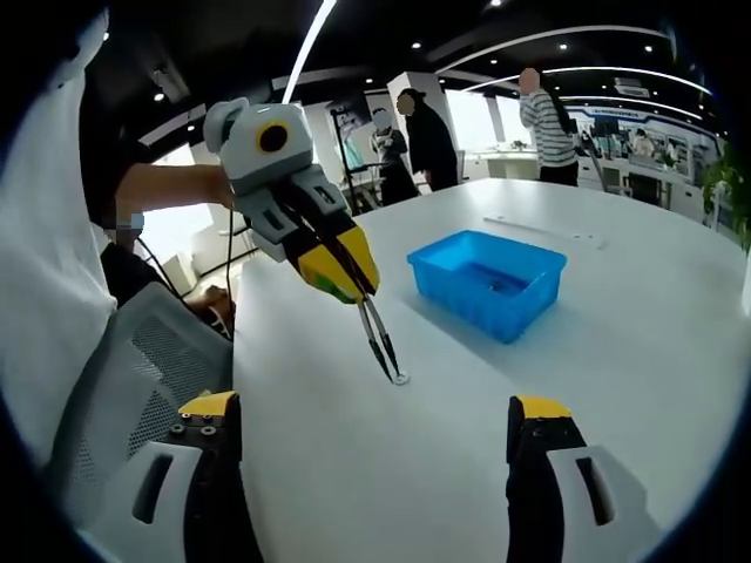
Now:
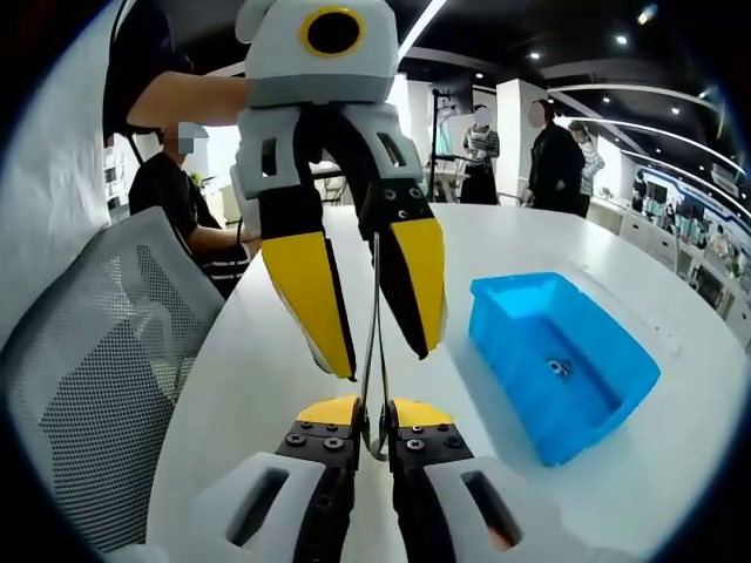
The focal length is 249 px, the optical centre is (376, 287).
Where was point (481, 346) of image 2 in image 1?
[431, 295]
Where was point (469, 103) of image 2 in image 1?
[366, 113]
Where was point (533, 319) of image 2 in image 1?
[464, 266]
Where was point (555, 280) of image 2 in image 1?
[468, 235]
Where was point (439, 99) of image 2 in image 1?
[338, 117]
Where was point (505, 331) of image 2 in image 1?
[438, 276]
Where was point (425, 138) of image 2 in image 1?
[335, 158]
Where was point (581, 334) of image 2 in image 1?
[501, 262]
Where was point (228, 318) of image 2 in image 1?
[240, 351]
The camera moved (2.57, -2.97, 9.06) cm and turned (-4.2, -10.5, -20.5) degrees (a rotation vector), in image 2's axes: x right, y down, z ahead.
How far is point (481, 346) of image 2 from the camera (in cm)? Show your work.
In image 1: (431, 295)
Lens distortion: too large to triangulate
Estimated depth: about 19.8 cm
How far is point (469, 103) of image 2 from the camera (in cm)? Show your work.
In image 1: (366, 113)
Lens distortion: too large to triangulate
Estimated depth: about 133.3 cm
